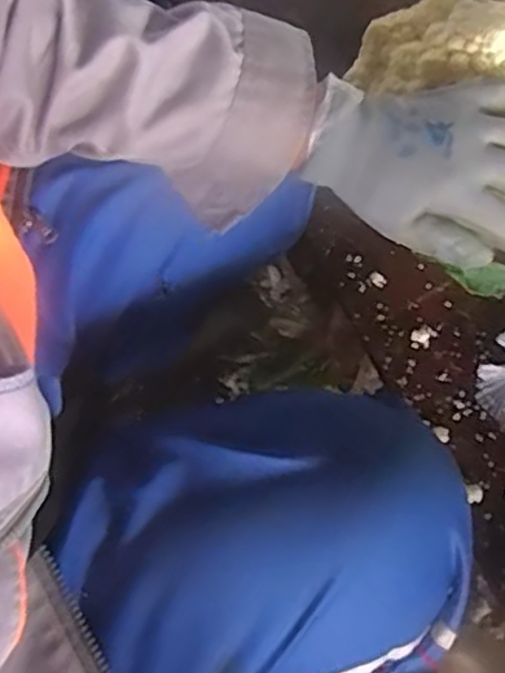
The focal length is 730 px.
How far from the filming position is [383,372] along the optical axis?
547 mm

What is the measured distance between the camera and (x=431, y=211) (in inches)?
17.55

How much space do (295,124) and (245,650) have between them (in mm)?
292

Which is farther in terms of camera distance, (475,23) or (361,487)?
(475,23)

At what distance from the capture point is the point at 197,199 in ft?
1.52

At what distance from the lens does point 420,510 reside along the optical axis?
39.9 centimetres

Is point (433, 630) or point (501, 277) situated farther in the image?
point (501, 277)

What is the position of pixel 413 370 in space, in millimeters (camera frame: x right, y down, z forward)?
(120, 24, 547)

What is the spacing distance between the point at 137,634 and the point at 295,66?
0.33 metres

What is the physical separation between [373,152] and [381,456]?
0.18 m

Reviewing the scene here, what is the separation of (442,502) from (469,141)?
212 mm

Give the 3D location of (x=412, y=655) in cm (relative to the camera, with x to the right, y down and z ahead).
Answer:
(8.8, 17.3, 41.3)

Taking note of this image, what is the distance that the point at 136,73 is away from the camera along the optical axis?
39.7 cm

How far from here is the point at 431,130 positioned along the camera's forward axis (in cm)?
43.5

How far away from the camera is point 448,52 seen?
47.6cm

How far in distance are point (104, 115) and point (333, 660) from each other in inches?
12.81

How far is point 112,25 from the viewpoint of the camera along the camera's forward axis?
38.9 cm

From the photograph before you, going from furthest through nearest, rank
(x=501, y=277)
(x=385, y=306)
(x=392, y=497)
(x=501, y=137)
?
(x=385, y=306) > (x=501, y=277) > (x=501, y=137) > (x=392, y=497)

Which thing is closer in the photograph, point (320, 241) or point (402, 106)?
point (402, 106)

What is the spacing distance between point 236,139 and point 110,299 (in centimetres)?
13.1

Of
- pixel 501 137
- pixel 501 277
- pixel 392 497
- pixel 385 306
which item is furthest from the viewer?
pixel 385 306

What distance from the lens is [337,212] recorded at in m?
0.57

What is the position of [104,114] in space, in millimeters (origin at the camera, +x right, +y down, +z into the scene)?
(-85, -129, 412)
